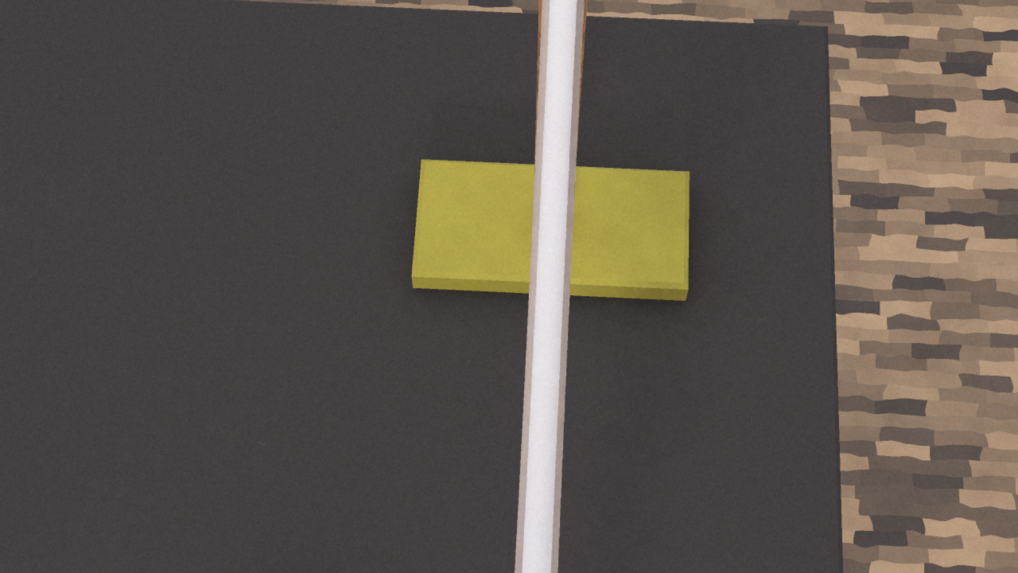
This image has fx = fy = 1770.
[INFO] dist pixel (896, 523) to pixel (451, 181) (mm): 861
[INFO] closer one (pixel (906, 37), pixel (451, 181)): pixel (451, 181)
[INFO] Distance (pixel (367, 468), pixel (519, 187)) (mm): 136
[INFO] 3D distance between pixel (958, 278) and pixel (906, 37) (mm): 257
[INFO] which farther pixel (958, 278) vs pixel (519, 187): pixel (958, 278)
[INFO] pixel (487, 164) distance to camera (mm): 755
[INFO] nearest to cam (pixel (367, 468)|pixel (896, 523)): pixel (367, 468)
